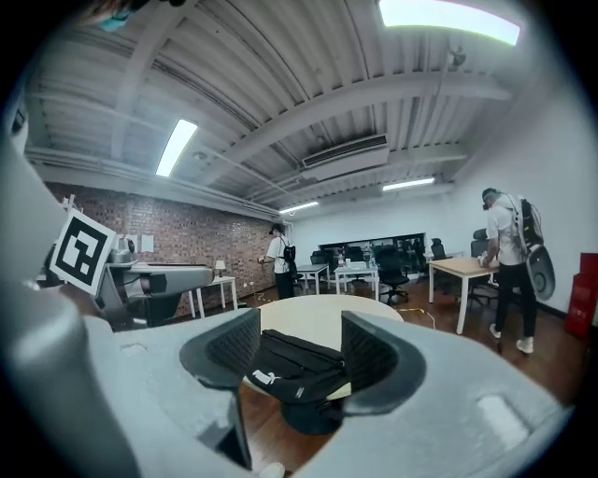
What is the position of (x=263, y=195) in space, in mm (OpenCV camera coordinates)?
(-987, -1073, 3286)

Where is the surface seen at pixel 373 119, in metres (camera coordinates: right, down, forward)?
(1.010, -1.752, 1.557)

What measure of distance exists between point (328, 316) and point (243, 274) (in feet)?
10.34

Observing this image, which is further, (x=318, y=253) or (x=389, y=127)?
(x=318, y=253)

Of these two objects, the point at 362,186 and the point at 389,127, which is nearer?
the point at 389,127

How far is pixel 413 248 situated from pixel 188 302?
5750 mm

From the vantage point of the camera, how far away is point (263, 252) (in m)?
4.15

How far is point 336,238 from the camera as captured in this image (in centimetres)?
461.1

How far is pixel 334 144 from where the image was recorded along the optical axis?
2.15 meters

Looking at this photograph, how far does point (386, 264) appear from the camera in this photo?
268.8 centimetres

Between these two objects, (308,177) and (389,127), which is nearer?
(389,127)

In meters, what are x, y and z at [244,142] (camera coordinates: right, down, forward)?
(-0.861, -1.416, 1.732)

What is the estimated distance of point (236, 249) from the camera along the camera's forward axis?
3343 millimetres

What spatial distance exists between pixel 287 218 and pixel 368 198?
274.0 cm

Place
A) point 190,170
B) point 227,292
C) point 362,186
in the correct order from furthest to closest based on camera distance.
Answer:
1. point 362,186
2. point 227,292
3. point 190,170

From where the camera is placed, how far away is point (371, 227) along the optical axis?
414.8 cm

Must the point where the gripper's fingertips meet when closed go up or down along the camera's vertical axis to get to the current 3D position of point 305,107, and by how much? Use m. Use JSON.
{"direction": "up", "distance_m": 1.591}

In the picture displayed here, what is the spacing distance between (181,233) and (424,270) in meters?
5.55

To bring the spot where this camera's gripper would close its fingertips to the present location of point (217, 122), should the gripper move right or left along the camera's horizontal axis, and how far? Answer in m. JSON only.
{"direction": "left", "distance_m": 1.132}

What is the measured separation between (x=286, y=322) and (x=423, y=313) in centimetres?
221.1

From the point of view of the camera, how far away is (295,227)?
5209 millimetres

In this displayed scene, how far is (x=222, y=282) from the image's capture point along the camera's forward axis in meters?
2.36

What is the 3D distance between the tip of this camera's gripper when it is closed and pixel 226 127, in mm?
2363

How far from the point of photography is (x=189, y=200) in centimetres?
225.4

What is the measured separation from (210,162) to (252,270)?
9.089 feet

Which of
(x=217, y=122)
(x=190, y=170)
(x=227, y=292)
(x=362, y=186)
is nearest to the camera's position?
(x=217, y=122)

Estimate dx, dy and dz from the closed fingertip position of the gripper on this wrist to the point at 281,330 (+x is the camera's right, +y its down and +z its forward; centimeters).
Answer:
(-11.0, 43.6, 56.8)
